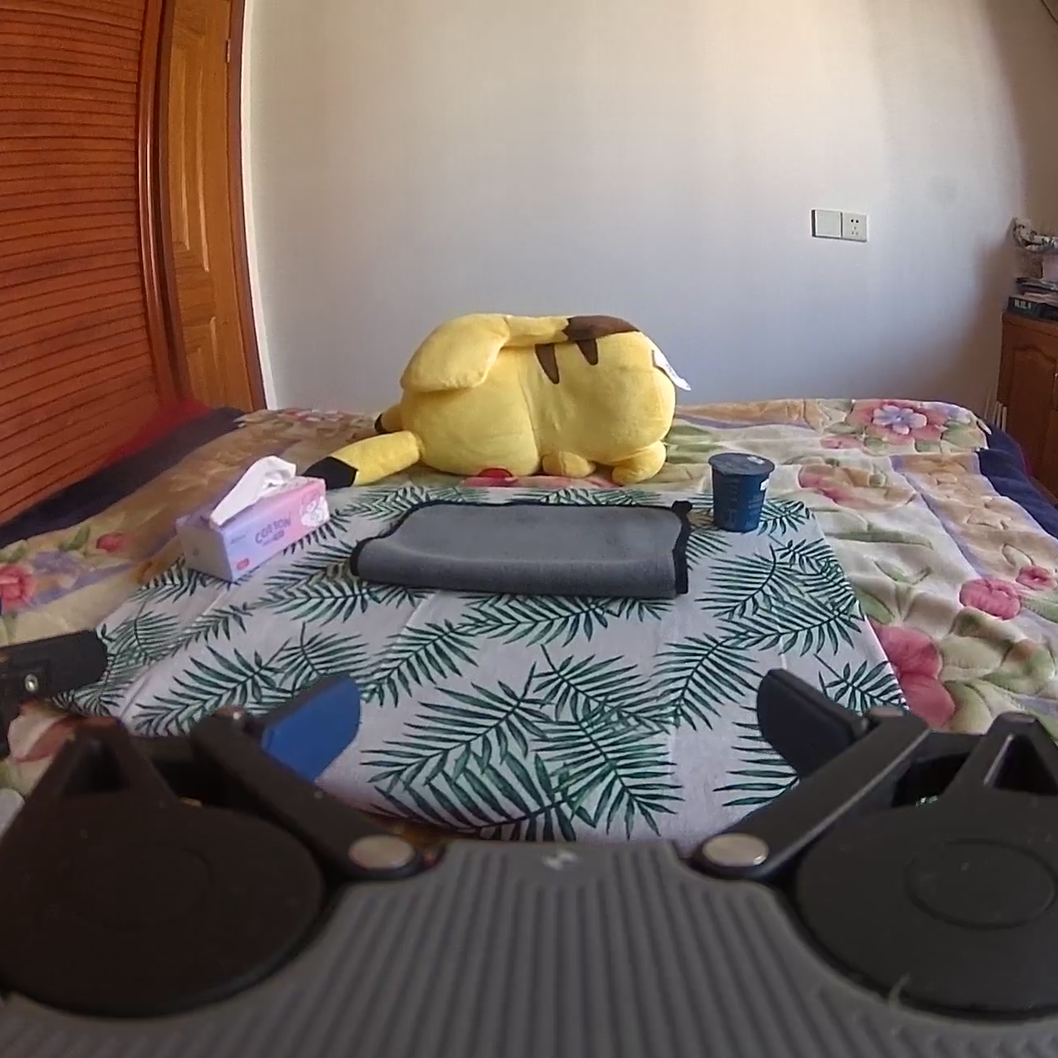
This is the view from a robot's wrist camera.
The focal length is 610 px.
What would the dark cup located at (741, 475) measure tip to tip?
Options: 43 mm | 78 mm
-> 78 mm
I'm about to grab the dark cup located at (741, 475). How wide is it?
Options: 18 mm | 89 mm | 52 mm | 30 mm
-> 52 mm
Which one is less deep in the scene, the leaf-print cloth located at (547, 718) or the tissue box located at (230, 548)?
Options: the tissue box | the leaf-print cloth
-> the leaf-print cloth
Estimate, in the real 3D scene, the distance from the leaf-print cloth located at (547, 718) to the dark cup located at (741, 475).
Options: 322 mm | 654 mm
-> 322 mm
